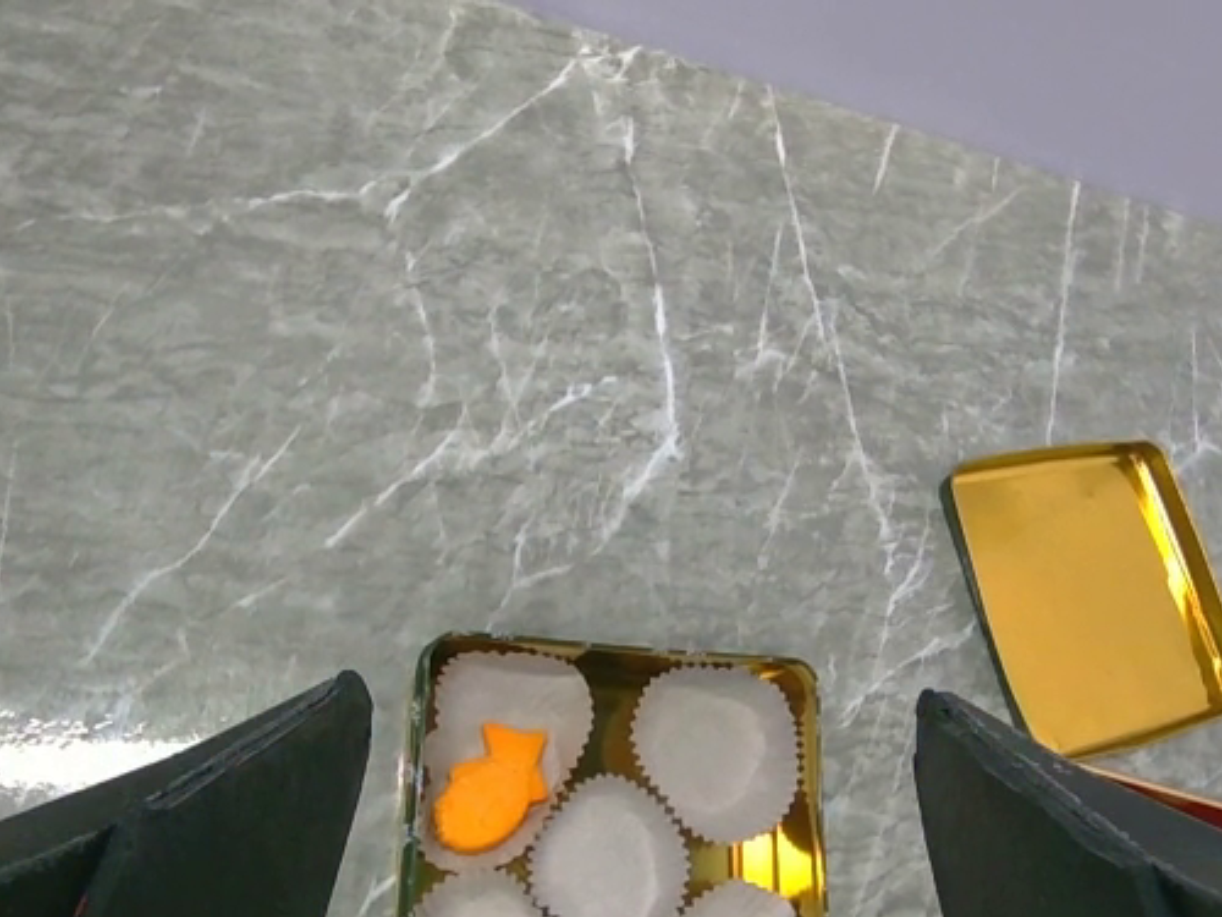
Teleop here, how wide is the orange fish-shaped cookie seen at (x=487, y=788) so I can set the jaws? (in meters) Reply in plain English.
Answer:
The span of the orange fish-shaped cookie seen at (x=487, y=788) from edge to edge is 0.034 meters.
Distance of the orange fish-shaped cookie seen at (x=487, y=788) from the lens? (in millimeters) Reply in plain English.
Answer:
The orange fish-shaped cookie seen at (x=487, y=788) sits 388 millimeters from the camera.
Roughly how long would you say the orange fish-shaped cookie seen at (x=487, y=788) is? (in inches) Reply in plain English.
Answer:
The actual length of the orange fish-shaped cookie seen at (x=487, y=788) is close to 2.3 inches.
